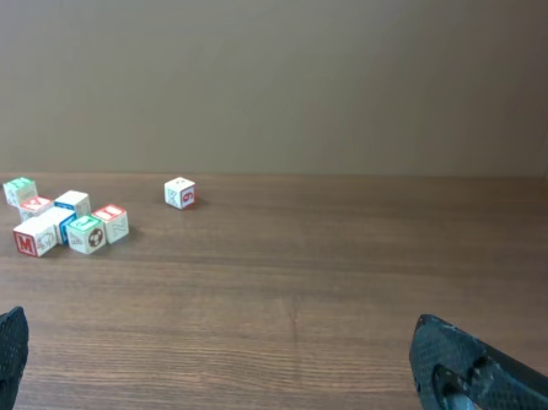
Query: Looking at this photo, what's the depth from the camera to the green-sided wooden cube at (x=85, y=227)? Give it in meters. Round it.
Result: Roughly 0.43 m.
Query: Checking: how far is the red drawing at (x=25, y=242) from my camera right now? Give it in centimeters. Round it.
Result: Roughly 43 cm.
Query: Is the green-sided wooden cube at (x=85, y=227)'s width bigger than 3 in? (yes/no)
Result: No
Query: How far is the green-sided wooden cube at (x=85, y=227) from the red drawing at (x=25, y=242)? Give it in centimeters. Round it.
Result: I'd say 7 cm.
